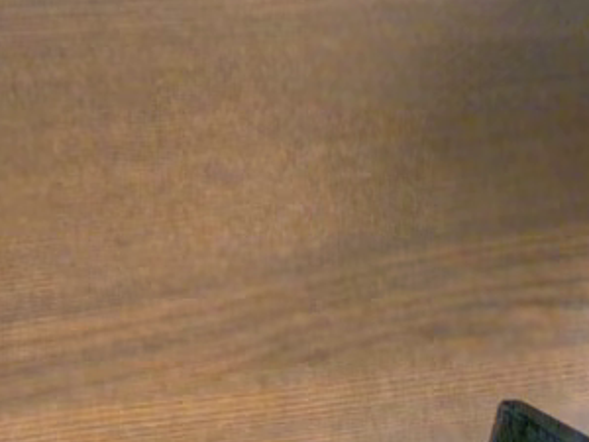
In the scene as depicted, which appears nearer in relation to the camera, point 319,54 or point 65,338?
point 65,338

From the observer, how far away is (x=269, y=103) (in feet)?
1.013

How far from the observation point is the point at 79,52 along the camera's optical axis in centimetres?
29.9

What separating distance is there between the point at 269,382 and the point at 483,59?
19.4 cm

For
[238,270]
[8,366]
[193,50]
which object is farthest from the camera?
[193,50]

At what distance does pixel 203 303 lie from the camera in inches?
10.75

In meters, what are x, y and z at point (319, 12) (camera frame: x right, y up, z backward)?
(0.011, 0.106, -0.330)

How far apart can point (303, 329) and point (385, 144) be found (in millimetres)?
98

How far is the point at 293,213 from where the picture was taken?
294 mm

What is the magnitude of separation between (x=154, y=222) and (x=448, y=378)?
5.60 inches

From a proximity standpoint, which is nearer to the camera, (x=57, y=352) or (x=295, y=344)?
(x=57, y=352)

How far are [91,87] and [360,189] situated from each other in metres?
0.136

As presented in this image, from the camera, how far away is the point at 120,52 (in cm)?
30.3

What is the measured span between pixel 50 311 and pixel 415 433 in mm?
160

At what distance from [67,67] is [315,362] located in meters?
0.179

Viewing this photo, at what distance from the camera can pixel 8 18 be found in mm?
297

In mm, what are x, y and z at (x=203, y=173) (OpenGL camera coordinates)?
(-43, 22, -291)

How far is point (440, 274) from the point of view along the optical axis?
0.978 feet

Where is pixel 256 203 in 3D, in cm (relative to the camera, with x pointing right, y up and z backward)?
(-1.8, 0.8, -29.2)

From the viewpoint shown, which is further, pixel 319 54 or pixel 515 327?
pixel 319 54

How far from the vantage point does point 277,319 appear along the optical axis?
27.7 cm

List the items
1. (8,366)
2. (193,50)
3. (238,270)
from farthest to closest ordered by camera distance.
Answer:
(193,50) → (238,270) → (8,366)

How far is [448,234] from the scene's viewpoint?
305 mm
